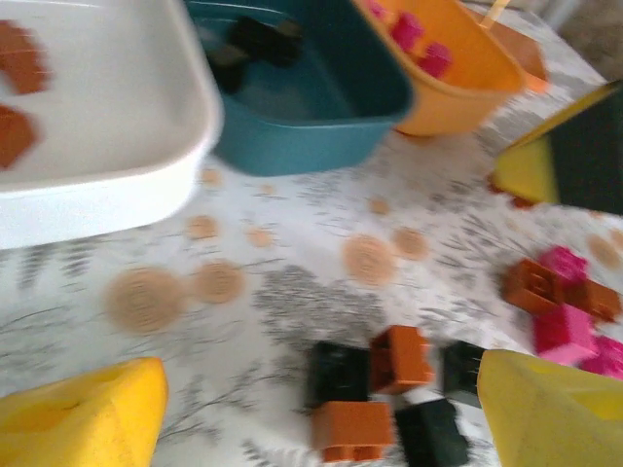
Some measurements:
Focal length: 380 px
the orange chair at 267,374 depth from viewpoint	Not in view
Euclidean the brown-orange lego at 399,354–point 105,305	16.0 cm
